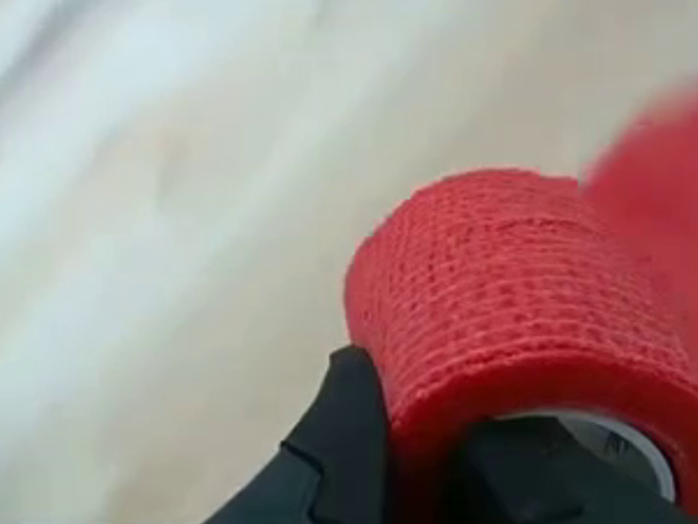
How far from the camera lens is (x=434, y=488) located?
78 mm

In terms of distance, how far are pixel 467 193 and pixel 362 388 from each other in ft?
0.142

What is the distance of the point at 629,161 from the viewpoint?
20.2 centimetres

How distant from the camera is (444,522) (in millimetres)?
76

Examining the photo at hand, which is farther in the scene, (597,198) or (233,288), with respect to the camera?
(233,288)

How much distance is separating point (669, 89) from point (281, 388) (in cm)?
13.9

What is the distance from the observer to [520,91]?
0.762 ft

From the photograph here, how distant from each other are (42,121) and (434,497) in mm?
311

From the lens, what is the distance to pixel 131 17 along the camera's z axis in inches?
13.52

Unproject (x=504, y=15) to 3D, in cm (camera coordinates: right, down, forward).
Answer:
(5.1, -8.2, 24.9)

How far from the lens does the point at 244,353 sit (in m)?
0.232

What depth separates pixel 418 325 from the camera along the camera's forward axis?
0.093m

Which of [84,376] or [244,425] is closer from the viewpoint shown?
[244,425]

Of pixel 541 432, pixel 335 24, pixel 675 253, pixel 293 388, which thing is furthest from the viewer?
pixel 335 24

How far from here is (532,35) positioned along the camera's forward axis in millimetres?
240

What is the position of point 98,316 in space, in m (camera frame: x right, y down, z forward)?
(-0.090, 0.019, 0.266)

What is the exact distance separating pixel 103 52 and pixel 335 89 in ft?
0.444

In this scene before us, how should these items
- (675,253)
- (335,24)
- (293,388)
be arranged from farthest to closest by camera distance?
(335,24)
(293,388)
(675,253)

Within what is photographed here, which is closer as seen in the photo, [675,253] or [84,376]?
[675,253]

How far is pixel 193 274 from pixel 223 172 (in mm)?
41

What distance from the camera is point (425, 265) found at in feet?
0.344

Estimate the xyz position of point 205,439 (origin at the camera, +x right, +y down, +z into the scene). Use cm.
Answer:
(-4.3, 5.3, 22.4)

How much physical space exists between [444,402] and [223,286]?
175 millimetres
